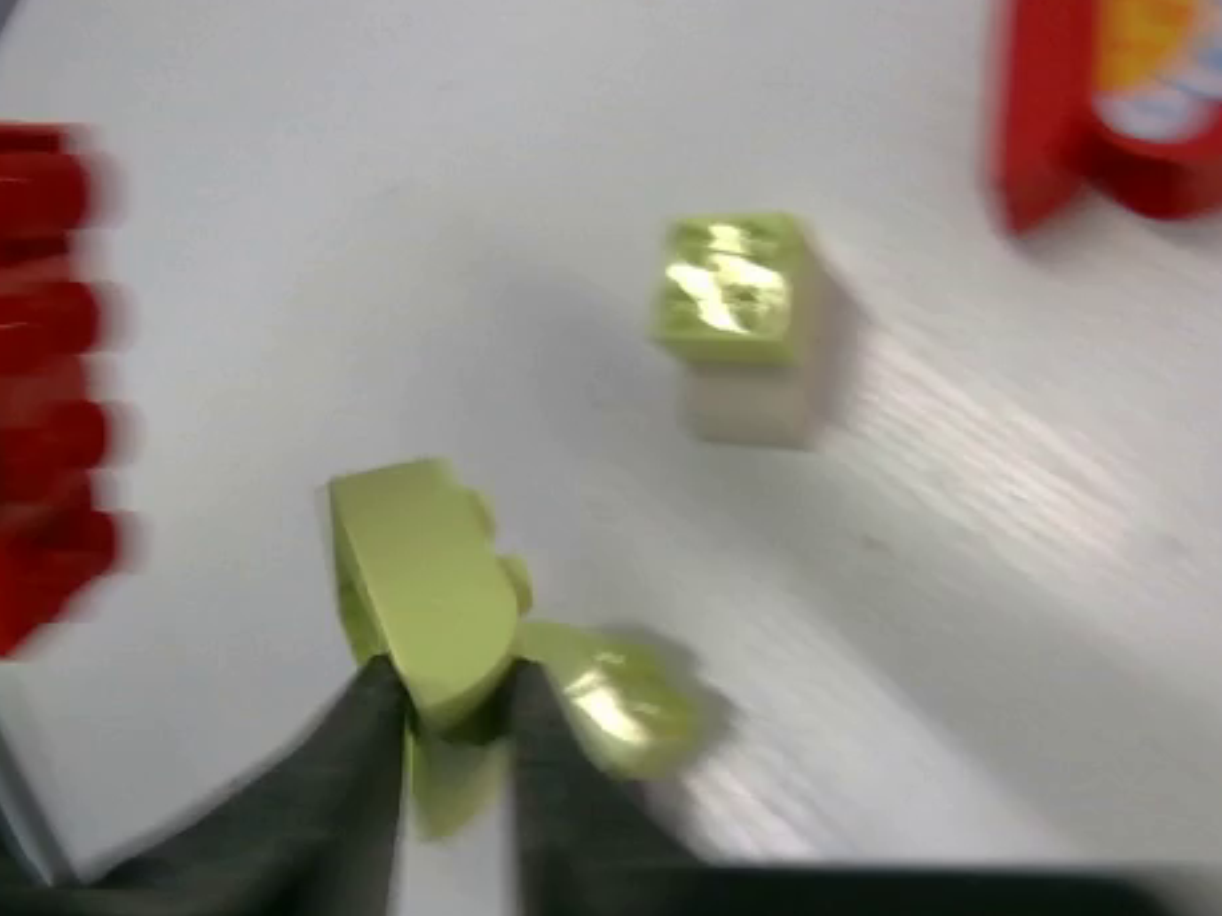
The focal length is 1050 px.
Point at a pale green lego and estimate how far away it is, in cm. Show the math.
Pixel: (744, 272)
Endpoints: (665, 286), (816, 291)
Apparent size = √((816 − 665)² + (291 − 286)²) = 151 px
Real size ≈ 3.8 cm
Distance from the camera = focal length × real size ÷ apparent size = 1050 × 3.8 ÷ 151 = 26.4 cm
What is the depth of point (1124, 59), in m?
0.213
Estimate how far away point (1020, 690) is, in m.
0.233
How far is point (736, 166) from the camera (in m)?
0.291
